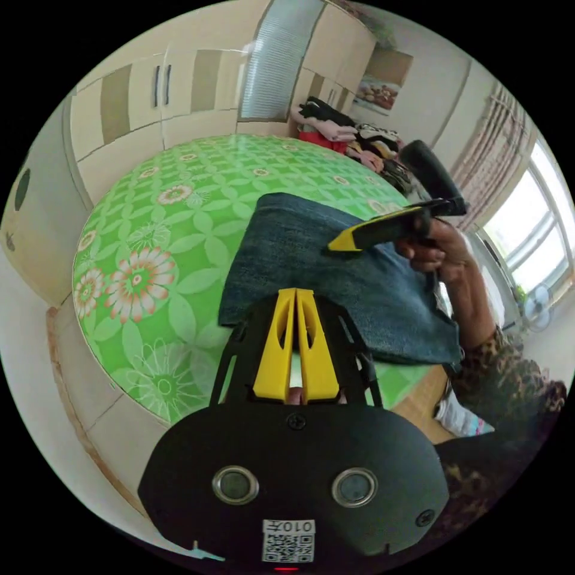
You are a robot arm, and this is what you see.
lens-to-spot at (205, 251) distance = 25 cm
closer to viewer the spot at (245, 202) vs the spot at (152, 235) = the spot at (152, 235)
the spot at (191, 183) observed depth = 35 cm
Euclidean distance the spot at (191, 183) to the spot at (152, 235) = 21 cm
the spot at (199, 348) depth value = 19 cm
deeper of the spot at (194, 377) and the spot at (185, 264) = the spot at (185, 264)
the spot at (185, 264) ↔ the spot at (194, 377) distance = 17 cm
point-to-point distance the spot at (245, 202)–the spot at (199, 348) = 31 cm
